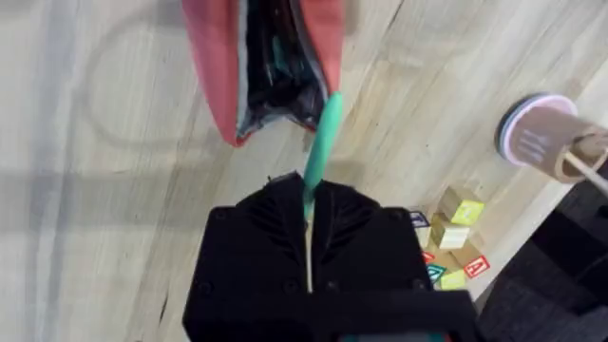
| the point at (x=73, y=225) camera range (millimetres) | 341 |
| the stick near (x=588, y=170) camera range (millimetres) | 320 |
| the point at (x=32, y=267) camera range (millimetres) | 357 |
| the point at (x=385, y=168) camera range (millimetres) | 371 |
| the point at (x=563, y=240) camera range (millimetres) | 1229 |
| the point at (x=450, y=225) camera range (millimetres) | 391 |
